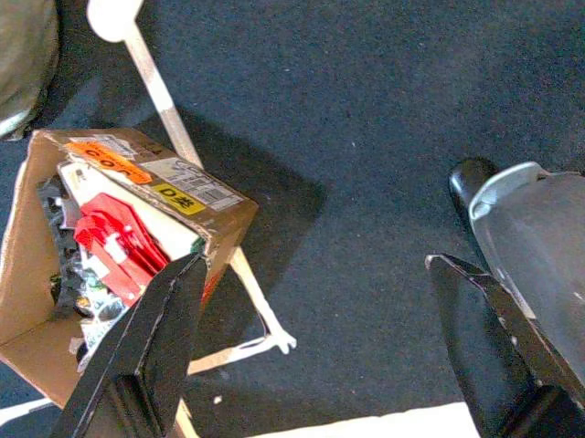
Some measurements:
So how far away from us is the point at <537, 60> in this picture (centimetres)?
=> 50.4 centimetres
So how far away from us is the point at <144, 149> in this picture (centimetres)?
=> 63.3 centimetres
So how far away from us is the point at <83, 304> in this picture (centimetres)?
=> 78.0 centimetres
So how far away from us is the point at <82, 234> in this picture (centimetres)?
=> 56.7 centimetres
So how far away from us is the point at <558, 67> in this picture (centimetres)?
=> 50.0 centimetres
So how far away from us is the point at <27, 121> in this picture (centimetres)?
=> 72.5 centimetres
